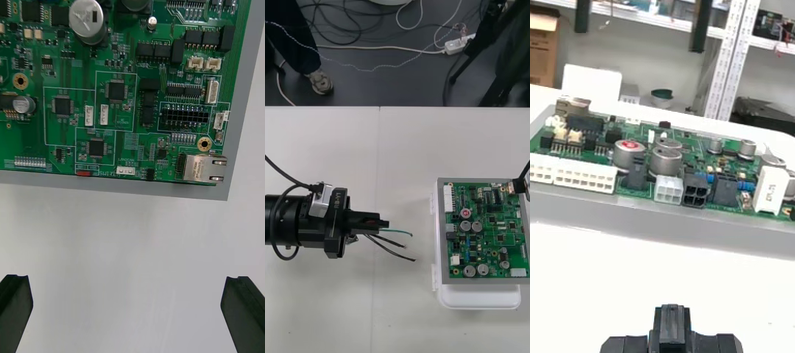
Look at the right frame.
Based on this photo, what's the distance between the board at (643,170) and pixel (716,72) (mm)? That's roughly 2563 millimeters.
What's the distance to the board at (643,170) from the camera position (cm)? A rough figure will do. I'd say 24 centimeters.
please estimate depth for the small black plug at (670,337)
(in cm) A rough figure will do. Maybe 10 centimeters.
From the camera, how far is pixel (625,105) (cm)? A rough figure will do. About 96 centimeters.
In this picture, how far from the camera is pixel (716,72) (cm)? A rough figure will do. 268 centimeters, roughly.
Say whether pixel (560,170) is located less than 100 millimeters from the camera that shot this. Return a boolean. false
